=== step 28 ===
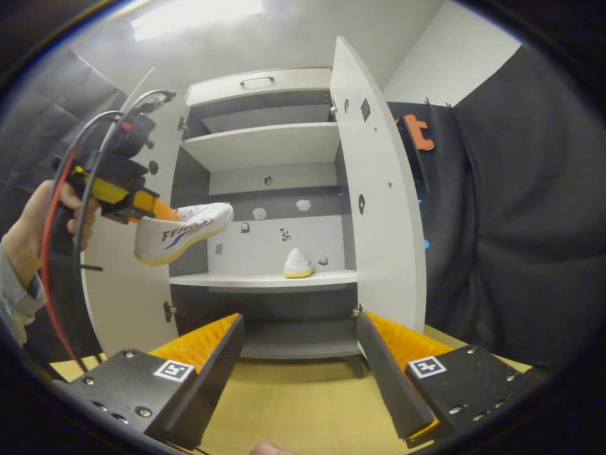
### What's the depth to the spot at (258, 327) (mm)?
600

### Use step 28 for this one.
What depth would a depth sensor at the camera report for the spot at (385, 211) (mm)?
288

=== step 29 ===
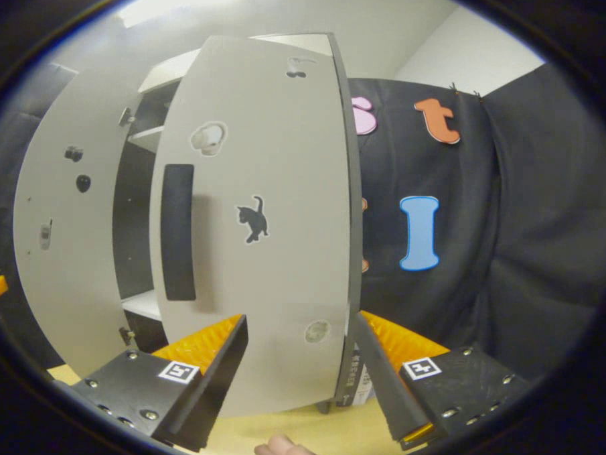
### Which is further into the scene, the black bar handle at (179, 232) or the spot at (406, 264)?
spot at (406, 264)

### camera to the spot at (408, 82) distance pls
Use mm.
711

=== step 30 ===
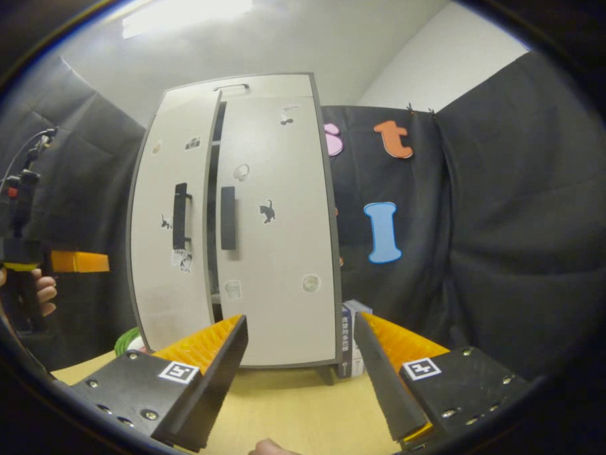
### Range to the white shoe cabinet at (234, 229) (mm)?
406

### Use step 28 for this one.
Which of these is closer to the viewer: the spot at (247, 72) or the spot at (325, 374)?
spot at (325, 374)

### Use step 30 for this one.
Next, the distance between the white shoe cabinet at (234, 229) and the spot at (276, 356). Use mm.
336

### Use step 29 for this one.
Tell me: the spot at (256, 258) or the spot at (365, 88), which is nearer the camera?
spot at (256, 258)

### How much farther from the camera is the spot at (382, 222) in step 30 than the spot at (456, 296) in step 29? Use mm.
266

